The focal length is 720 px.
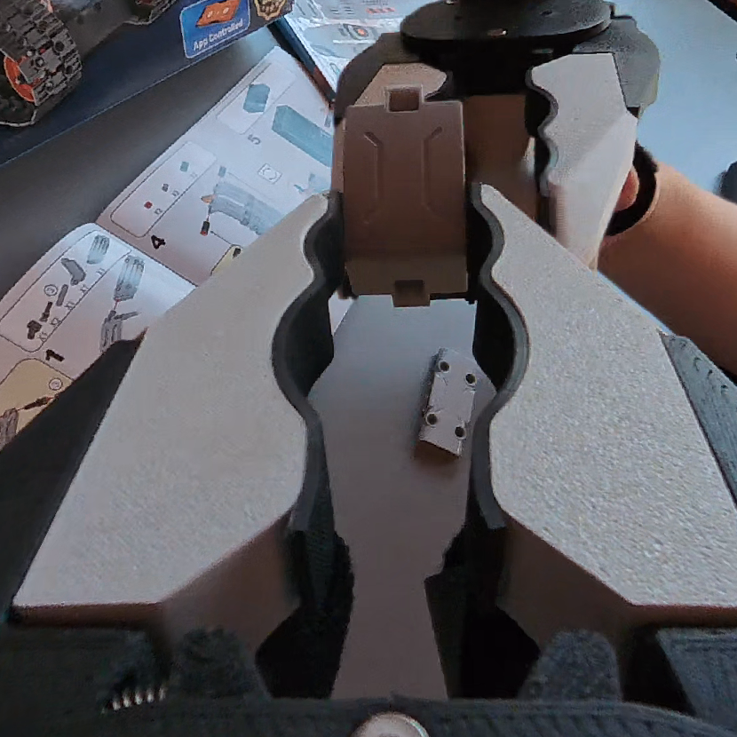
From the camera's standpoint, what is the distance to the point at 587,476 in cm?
7.7

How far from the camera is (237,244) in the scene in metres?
0.358

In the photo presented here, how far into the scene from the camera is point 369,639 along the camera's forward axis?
31.7 centimetres

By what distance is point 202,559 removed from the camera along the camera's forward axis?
2.84 inches

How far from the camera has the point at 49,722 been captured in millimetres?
62

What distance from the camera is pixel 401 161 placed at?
137 mm

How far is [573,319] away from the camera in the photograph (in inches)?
3.78

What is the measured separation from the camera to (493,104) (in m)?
0.228

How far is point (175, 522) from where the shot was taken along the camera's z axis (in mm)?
76
